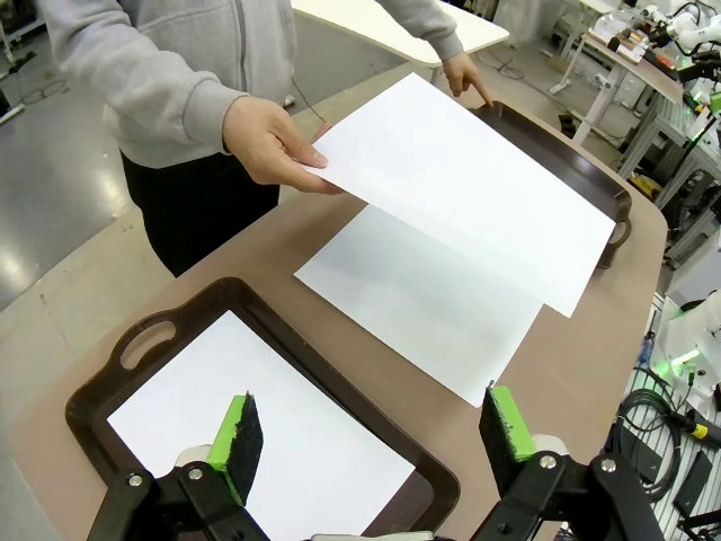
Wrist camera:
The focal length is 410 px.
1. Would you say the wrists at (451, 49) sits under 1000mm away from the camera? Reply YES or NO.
YES
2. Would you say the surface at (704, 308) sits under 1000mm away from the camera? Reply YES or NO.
YES
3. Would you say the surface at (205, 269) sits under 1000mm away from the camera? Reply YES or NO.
YES
